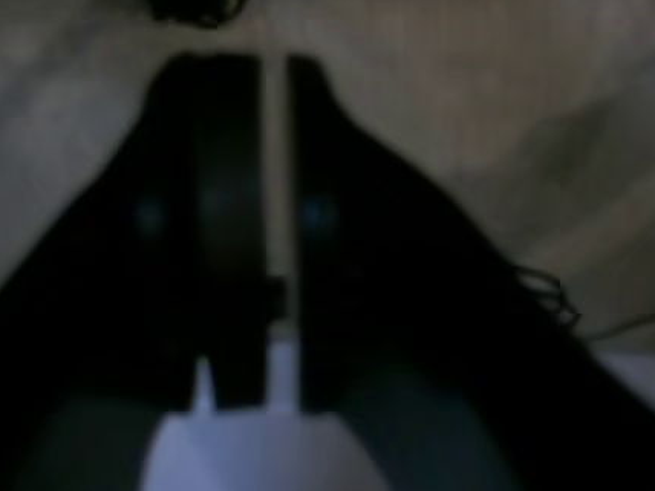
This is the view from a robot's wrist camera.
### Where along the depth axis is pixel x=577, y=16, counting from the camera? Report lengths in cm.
74.0 cm

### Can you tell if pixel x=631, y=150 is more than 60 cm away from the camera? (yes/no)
Yes

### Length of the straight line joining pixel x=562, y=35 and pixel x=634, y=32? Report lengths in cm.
6.1 cm

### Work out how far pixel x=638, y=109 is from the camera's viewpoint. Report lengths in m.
0.831 m

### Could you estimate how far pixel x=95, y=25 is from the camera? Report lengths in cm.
77.6 cm

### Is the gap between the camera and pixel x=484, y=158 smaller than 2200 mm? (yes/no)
Yes

